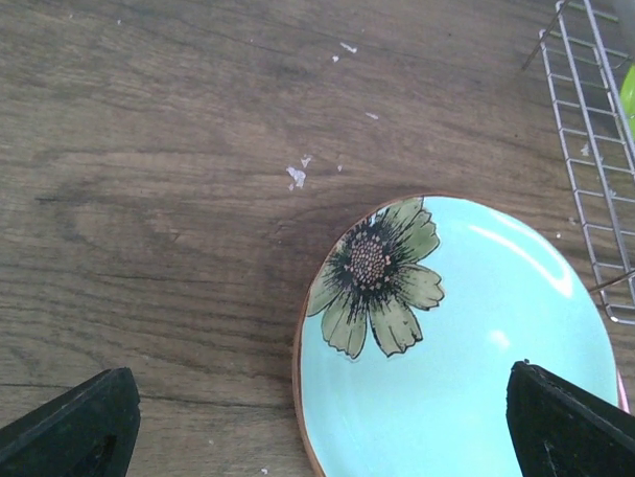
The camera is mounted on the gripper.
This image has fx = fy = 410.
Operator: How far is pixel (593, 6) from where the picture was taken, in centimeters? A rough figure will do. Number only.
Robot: 48
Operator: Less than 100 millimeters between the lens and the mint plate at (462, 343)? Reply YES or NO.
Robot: NO
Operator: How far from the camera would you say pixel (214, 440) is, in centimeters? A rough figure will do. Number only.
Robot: 20
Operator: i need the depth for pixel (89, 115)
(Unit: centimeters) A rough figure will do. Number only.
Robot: 26
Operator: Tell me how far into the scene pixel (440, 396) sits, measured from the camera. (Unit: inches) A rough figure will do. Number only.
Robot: 9
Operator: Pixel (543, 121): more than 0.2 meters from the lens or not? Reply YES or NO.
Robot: YES
